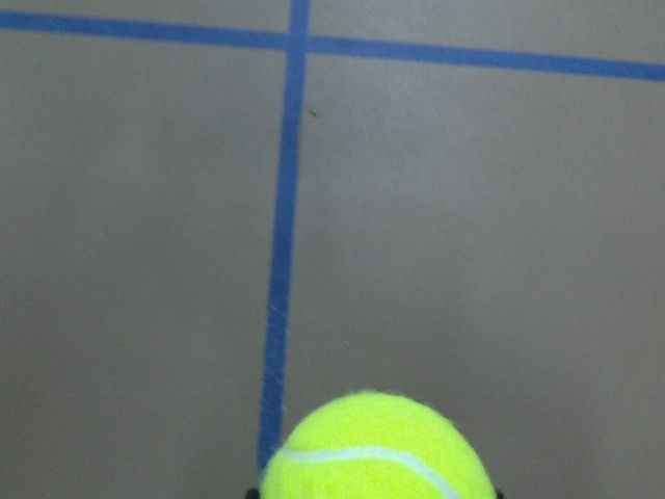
Compute the norm of the vector from the point at (x=645, y=232) to the point at (x=74, y=450).
[A] 31.8 centimeters
[B] 96.5 centimeters
[C] 55.4 centimeters

[A]

How far do you reckon the point at (x=522, y=274) is from the point at (x=612, y=430)?
[A] 8.7 centimeters
[B] 5.5 centimeters

[A]

distance camera the point at (x=612, y=430)
[A] 23.7 centimeters
[B] 36.6 centimeters

[A]

Checking: how far is the point at (x=522, y=274) from my camera right now?
[A] 25.3 centimeters
[B] 53.5 centimeters

[A]

What's the depth of the point at (x=645, y=232) in this frame?
[A] 6.2 centimeters
[B] 12.5 centimeters
[C] 25.5 centimeters

[C]

What's the depth to the point at (x=207, y=112)?
[A] 50.2 centimeters
[B] 15.1 centimeters
[C] 27.5 centimeters

[C]

Depth to the point at (x=364, y=203), please.
[A] 125.7 centimeters
[B] 274.8 centimeters
[C] 57.5 centimeters
[D] 26.3 centimeters

[D]

Compute the depth of the point at (x=74, y=450) in camera coordinates.
[A] 13.0 centimeters
[B] 24.2 centimeters
[C] 7.0 centimeters

[B]

